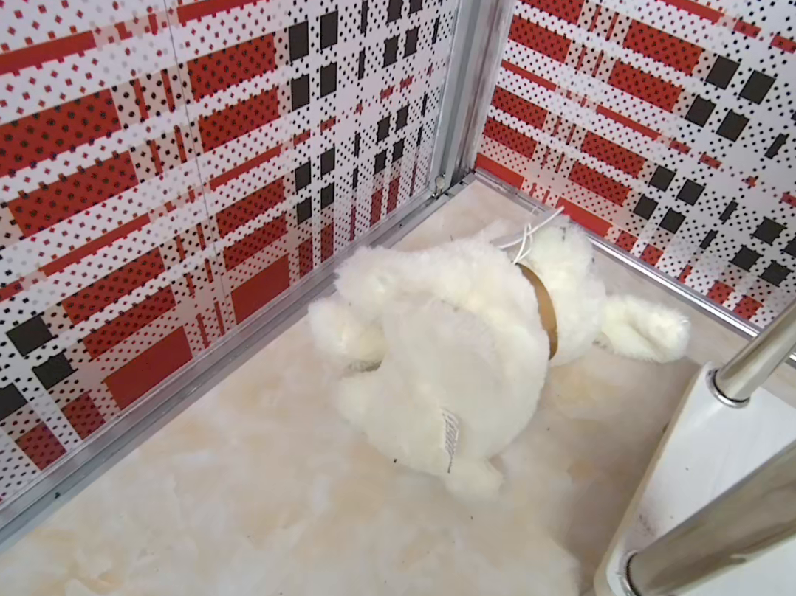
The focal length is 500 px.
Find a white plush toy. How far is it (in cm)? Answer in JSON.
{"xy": [444, 325], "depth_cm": 27.9}
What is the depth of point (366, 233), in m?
0.560
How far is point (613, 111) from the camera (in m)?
0.502
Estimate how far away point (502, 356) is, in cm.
30.5
